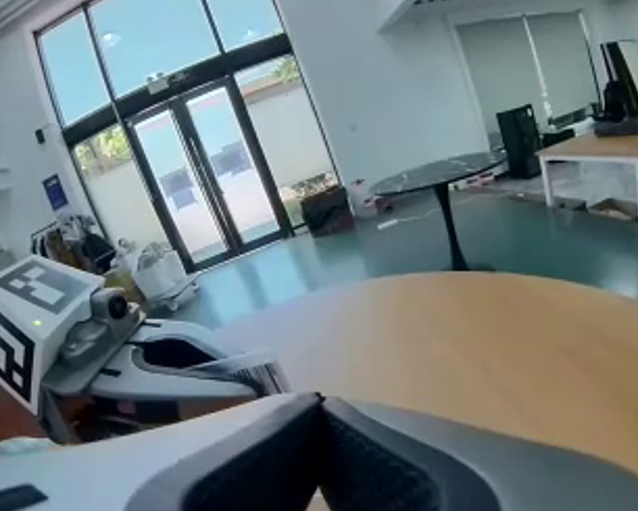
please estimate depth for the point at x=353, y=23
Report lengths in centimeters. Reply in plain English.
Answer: From where the picture was taken, the point at x=353, y=23 is about 343.2 cm away.
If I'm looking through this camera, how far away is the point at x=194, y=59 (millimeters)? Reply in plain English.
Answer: The point at x=194, y=59 is at a depth of 3508 mm.
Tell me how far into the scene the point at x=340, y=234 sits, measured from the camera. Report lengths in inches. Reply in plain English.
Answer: The point at x=340, y=234 has a depth from the camera of 144.2 in.
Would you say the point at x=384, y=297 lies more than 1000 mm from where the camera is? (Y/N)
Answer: N
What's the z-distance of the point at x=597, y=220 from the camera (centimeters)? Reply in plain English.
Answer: From where the picture was taken, the point at x=597, y=220 is about 178.9 cm away.
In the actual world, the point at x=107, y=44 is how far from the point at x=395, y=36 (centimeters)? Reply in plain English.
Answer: Measured point to point, the point at x=107, y=44 and the point at x=395, y=36 are 385.0 cm apart.
